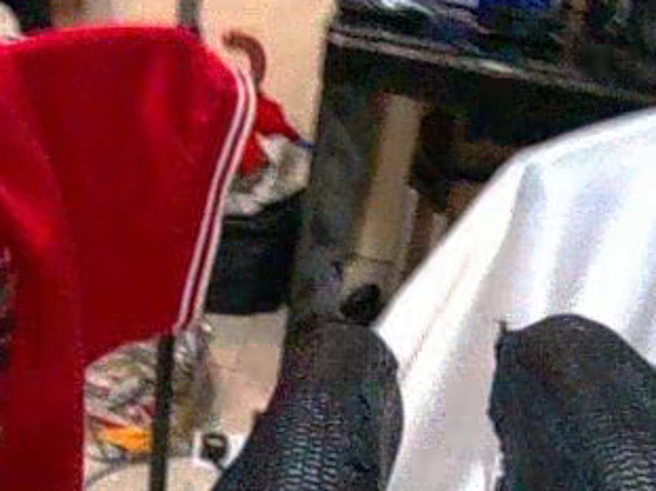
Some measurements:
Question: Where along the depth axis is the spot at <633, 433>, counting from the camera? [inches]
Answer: 3 in

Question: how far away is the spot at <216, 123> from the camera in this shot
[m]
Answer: 0.38 m

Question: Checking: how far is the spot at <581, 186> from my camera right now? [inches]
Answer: 19 in

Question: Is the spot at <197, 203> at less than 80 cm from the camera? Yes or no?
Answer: yes

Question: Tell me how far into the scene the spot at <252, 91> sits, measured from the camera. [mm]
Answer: 392 mm

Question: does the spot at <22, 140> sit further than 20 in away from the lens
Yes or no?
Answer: no

